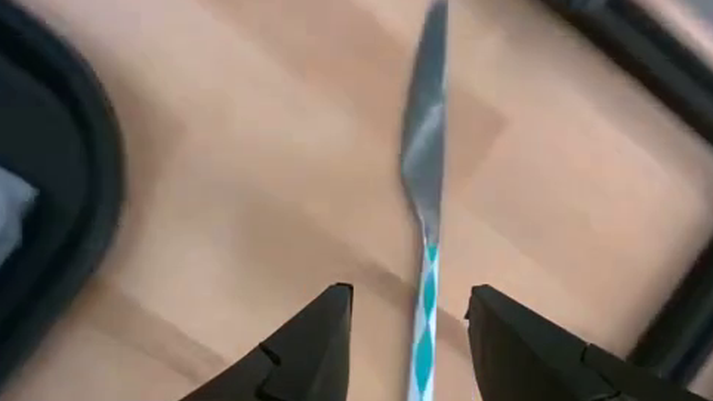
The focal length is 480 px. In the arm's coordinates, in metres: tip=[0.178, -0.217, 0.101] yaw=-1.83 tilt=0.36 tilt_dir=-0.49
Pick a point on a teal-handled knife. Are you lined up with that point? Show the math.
Teal-handled knife: at (422, 159)
Spot straight below the gripper: (377, 268)
Error right in the image ≈ 0.020 m
Error up in the image ≈ 0.049 m
Image right, in the arm's axes = (cos(yaw), sin(yaw)) = (cos(-1.83), sin(-1.83)) = (-0.256, -0.967)
Image up, in the arm's axes = (-sin(yaw), cos(yaw)) = (0.967, -0.256)
Move = error right × image right + error up × image up = 0.020 × (-0.256, -0.967) + 0.049 × (0.967, -0.256) = (0.042, -0.032) m
Target = tip + move = (0.178, -0.217) + (0.042, -0.032) = (0.220, -0.249) m
Length of the move = √(0.042² + (-0.032)²) = 0.053 m
Lined up (within 0.02 m)? 0.053 ≥ 0.02, so no
